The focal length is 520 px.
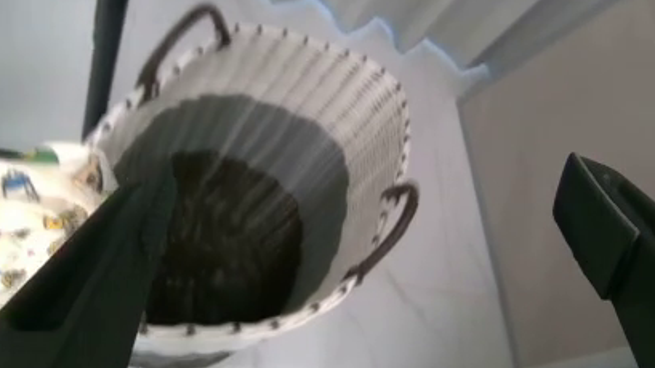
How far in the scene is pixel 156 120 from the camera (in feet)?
2.23

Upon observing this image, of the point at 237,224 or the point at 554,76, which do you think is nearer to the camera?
the point at 237,224

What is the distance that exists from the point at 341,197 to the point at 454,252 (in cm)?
55.7

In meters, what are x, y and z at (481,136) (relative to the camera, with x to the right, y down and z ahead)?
(0.421, -0.130, 1.430)

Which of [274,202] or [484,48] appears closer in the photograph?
[274,202]

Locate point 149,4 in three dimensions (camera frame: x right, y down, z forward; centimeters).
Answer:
(-39.5, -40.1, 115.8)

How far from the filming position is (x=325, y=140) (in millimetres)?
852

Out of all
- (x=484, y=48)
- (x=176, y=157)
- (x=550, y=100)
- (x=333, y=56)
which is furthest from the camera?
(x=484, y=48)

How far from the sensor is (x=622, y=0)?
1175 millimetres

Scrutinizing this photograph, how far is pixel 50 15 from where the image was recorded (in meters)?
1.03

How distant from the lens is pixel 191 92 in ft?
2.34

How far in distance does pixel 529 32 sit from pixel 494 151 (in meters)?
0.38

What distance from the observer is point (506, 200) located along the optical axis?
131.9 centimetres

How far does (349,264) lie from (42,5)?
0.85 m

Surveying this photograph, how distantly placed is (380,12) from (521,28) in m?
0.40

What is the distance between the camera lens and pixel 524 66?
1.36 m

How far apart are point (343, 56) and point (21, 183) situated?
17.91 inches

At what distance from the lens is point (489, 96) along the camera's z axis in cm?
144.1

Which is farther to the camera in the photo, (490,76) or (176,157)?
(490,76)

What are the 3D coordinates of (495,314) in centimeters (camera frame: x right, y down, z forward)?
(40.4, 31.3, 124.9)

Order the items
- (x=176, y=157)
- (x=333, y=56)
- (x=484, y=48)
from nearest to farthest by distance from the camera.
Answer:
(x=333, y=56) → (x=176, y=157) → (x=484, y=48)

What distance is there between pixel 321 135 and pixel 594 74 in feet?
2.41

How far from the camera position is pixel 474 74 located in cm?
158.6
